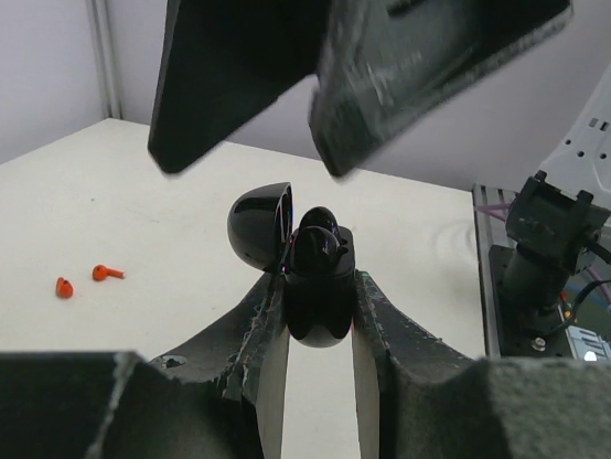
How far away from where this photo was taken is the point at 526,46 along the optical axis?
0.10m

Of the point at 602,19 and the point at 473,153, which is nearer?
the point at 602,19

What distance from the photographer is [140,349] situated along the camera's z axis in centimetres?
38.9

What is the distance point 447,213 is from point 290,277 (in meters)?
0.58

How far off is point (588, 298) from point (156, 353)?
489 mm

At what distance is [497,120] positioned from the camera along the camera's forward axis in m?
0.70

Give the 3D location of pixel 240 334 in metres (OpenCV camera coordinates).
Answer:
(-0.013, 0.022, 0.090)

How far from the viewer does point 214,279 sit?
47.8cm

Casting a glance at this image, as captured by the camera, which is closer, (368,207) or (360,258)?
(360,258)

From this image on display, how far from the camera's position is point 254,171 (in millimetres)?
714

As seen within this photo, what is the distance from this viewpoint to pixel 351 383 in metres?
0.38

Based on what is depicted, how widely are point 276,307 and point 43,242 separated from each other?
1.624ft

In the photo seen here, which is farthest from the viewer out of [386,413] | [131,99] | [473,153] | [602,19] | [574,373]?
[131,99]

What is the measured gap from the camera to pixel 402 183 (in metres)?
0.73

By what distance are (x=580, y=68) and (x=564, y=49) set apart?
41 millimetres

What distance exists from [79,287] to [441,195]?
0.54 m

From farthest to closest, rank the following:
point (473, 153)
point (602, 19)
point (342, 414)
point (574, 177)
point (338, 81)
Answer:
point (473, 153), point (602, 19), point (574, 177), point (342, 414), point (338, 81)

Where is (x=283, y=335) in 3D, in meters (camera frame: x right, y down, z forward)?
(-0.006, 0.030, 0.122)

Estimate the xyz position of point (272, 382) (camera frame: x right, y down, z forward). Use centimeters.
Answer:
(-0.7, 3.5, 9.9)

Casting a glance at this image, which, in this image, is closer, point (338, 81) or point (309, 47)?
point (338, 81)

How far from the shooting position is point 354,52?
0.271ft

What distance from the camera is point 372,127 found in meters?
0.09
